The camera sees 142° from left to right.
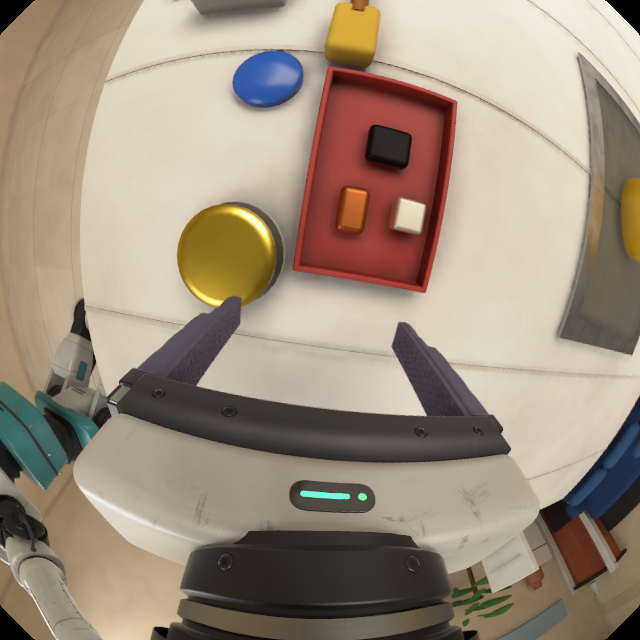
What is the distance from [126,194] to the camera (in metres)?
0.228

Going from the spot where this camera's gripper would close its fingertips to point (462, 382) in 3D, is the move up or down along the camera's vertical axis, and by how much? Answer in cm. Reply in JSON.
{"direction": "down", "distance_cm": 3.2}

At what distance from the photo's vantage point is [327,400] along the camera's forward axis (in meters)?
0.329

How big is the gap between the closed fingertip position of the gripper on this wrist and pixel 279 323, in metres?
0.093

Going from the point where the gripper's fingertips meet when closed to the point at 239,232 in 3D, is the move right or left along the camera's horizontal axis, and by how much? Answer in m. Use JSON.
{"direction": "left", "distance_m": 0.067}

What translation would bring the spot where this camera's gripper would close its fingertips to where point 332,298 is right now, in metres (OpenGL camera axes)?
(0.014, 0.026, -0.070)

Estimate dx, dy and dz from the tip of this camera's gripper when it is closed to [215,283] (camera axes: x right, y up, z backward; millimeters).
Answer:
(-93, 35, -10)

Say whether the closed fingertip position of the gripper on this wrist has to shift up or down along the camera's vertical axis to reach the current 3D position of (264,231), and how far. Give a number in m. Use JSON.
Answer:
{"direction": "up", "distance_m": 0.076}

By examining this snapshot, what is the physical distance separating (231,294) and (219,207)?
0.257 feet

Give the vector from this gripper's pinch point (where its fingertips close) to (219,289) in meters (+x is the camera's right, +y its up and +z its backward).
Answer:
(-0.090, 0.030, -0.012)

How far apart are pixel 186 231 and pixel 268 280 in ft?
0.292

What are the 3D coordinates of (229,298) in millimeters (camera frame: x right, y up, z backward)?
(-70, 17, -191)

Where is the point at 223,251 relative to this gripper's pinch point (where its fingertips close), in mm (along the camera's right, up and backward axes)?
(-83, 62, 0)

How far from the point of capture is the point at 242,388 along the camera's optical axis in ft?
1.060

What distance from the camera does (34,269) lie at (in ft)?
3.120

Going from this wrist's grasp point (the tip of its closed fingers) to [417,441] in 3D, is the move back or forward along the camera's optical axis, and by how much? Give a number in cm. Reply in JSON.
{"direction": "back", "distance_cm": 14.1}

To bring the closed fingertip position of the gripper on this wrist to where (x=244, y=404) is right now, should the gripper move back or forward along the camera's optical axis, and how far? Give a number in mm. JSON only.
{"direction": "back", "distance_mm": 136}

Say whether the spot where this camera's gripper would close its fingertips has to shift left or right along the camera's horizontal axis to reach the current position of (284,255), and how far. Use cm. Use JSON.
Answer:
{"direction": "left", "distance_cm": 3.4}

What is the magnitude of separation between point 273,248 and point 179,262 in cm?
9.1

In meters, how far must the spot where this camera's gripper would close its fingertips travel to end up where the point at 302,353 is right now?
0.104
